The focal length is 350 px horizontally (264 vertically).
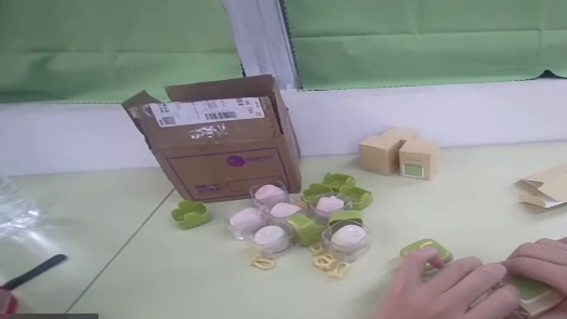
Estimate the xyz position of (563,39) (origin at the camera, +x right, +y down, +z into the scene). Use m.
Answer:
(0.520, -0.307, 0.542)

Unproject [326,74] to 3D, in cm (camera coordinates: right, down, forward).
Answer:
(8.4, -21.6, 67.8)

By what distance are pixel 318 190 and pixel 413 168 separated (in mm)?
153

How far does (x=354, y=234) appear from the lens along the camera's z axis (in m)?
0.39

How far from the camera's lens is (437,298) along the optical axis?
22.9cm

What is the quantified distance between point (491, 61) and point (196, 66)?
0.56 m

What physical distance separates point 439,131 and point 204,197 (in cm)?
42.9

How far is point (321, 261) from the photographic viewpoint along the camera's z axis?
0.39 metres

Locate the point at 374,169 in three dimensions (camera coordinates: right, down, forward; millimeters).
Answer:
(149, 22, 559)

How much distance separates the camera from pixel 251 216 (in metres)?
0.47

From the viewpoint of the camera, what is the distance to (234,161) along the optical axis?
514 mm

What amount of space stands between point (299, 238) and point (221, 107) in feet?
0.78

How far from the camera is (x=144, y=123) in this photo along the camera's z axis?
1.628 feet

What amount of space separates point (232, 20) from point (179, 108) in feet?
0.80

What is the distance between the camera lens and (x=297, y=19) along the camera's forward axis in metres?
0.62

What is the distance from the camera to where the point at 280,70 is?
637 mm

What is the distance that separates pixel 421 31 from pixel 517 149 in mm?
349

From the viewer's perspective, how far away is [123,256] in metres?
0.50
